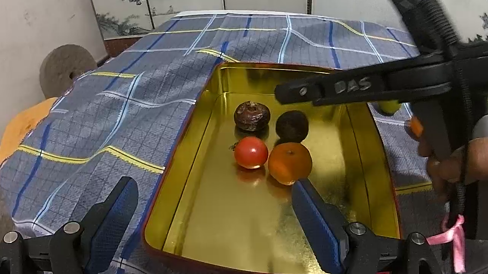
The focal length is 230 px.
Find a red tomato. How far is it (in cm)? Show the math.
Position in the image: (251, 152)
Opposite edges: (251, 137), (251, 169)
Size in the image = 169 - 137 = 32 px
Actual size ≈ 3.0 cm
Distance = focal length × actual size / size in the image = 230 × 3.0 / 32 = 21.6 cm
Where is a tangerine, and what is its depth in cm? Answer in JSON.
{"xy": [290, 164], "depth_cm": 18.7}
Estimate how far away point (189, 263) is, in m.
0.119
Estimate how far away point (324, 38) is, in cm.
43.4
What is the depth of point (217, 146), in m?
0.253
